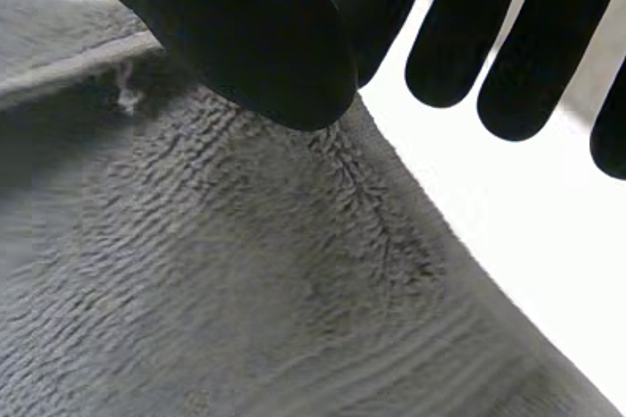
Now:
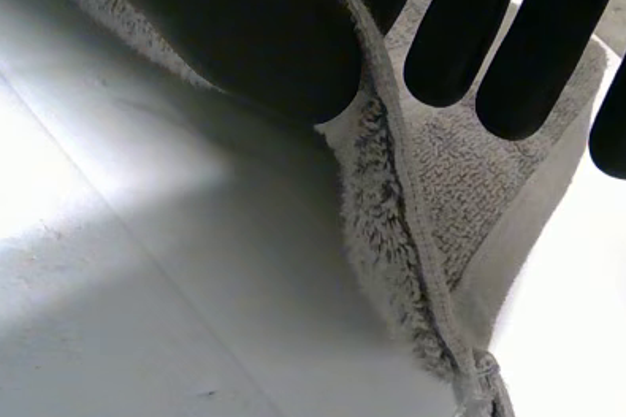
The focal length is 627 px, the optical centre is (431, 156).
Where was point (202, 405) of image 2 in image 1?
out of view
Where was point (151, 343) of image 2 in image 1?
out of view
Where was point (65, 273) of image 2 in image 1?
out of view
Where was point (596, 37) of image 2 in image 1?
out of view
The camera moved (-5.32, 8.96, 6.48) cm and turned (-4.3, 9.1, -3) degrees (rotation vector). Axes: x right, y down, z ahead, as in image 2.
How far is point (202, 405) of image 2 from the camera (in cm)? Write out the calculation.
Same point in image 1: out of view, so can't triangulate
Estimated depth: about 12.5 cm
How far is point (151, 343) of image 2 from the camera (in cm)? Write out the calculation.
Same point in image 1: out of view, so can't triangulate
Estimated depth: about 12.8 cm
